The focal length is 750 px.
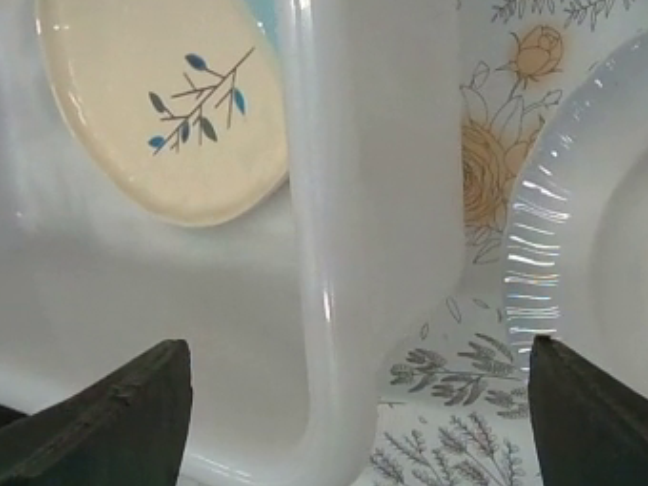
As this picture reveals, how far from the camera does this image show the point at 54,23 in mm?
422

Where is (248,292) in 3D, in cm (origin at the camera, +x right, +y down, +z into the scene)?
(-3.6, 2.4, 36.6)

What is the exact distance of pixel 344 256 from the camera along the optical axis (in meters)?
0.188

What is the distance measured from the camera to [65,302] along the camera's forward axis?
1.306 feet

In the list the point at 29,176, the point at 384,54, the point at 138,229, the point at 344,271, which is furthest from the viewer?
the point at 29,176

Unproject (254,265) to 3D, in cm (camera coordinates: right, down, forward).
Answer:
(-3.4, 1.1, 37.5)

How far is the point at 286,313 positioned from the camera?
0.341m

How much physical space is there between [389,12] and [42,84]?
1.010ft

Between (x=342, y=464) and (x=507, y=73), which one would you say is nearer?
(x=342, y=464)

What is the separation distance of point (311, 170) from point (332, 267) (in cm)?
2.5

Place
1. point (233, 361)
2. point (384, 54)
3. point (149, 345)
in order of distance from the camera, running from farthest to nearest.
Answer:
point (149, 345) > point (233, 361) > point (384, 54)

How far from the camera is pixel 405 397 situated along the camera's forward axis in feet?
1.122

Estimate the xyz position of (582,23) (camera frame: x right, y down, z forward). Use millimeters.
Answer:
(90, -76, 257)

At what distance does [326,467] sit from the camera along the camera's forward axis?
204 mm

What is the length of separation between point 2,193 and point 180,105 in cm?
16.5

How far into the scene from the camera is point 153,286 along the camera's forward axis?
39.5 cm

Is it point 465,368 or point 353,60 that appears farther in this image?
point 465,368

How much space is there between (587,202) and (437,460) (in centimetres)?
15.4

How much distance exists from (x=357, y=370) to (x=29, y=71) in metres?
0.354

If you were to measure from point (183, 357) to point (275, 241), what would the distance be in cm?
22.1

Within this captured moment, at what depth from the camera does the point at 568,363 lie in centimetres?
12.2

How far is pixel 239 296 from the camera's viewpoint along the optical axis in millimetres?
364

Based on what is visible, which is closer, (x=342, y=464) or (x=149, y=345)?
(x=342, y=464)
